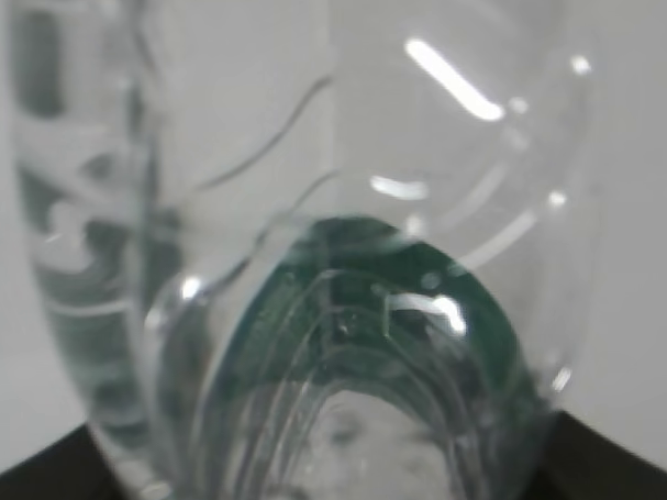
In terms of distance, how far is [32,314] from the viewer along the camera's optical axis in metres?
0.312

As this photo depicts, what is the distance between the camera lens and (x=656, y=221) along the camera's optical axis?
34.6cm

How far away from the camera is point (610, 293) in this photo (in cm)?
34.5

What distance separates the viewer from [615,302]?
1.131 ft

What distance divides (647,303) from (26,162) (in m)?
0.373

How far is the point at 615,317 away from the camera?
34.4 centimetres

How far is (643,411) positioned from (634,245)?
0.104 meters

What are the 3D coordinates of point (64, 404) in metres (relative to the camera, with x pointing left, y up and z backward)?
(0.173, -0.100, -0.351)

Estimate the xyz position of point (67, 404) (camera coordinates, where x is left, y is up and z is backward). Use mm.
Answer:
(173, -101, -355)

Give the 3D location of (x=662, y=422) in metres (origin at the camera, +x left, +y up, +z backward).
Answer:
(-0.206, -0.108, -0.346)

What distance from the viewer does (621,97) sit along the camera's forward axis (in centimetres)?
35.1

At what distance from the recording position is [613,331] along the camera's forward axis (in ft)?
1.129

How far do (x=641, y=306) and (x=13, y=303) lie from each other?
14.59 inches

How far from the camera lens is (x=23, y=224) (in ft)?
0.955

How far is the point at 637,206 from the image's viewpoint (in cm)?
34.6
